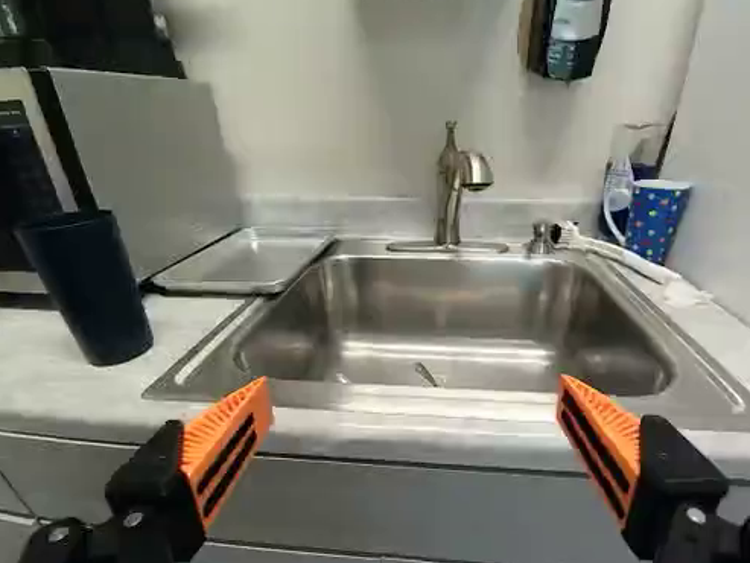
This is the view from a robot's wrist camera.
distance from camera to the microwave = 55.0 centimeters
camera depth of the dark blue cup located at 85,288 = 38.3 centimeters
the dark blue cup located at 85,288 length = 18.2 centimeters
the metal tray ↔ the microwave distance = 23.6 centimeters
